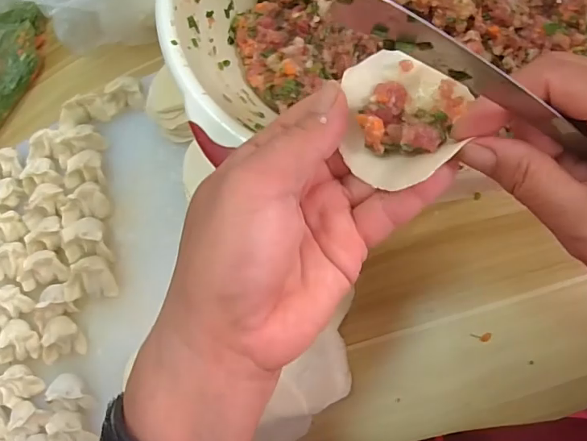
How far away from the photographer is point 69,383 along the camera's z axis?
34.4 centimetres

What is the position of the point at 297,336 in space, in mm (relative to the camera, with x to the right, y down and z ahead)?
(1, 47, 198)

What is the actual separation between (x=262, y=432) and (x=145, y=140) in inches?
10.01

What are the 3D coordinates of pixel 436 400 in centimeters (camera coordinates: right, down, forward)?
(9.4, 12.0, 30.7)

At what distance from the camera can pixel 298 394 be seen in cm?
31.6

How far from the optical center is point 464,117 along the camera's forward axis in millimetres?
192

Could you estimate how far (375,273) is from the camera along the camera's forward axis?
1.101ft

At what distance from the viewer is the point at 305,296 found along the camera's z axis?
20.1 cm

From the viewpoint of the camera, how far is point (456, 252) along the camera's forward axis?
32.8 centimetres

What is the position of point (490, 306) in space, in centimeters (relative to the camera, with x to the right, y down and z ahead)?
(13.2, 5.7, 31.4)

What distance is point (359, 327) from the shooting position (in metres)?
0.333

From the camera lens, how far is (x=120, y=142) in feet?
1.376

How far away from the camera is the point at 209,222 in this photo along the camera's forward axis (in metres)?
0.180
